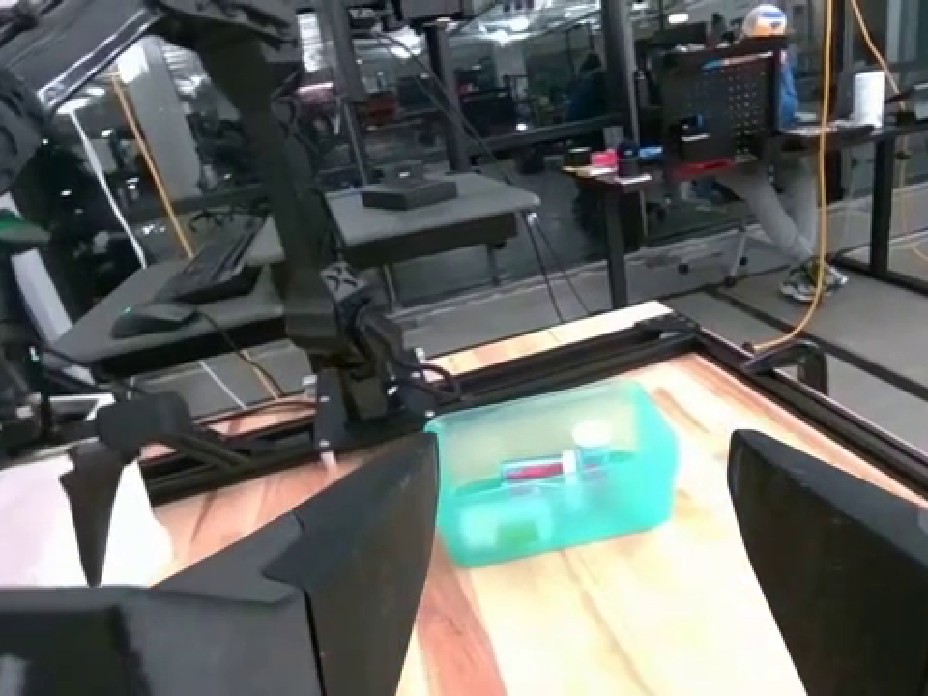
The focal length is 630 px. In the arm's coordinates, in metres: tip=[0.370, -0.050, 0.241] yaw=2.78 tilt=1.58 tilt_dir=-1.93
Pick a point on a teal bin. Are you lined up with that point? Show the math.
Teal bin: pixel (517, 466)
Spot straight below the gripper: below the image
Offset right in the image ≈ -0.057 m
Offset up in the image ≈ 0.347 m
Image right, in the arm's axes = (cos(yaw), sin(yaw)) = (cos(2.78), sin(2.78)) = (-0.935, 0.354)
Image up, in the arm's axes = (-sin(yaw), cos(yaw)) = (-0.354, -0.935)
Move = offset right · image right + offset up · image up = -0.057 · (-0.935, 0.354) + 0.347 · (-0.354, -0.935) = (-0.070, -0.345) m
New position = tip + move = (0.370, -0.050) + (-0.070, -0.345) = (0.300, -0.395) m
Length of the move = √((-0.070)² + (-0.345)²) = 0.352 m
Lined up (within 0.02 m)? 0.352 ≥ 0.02, so no
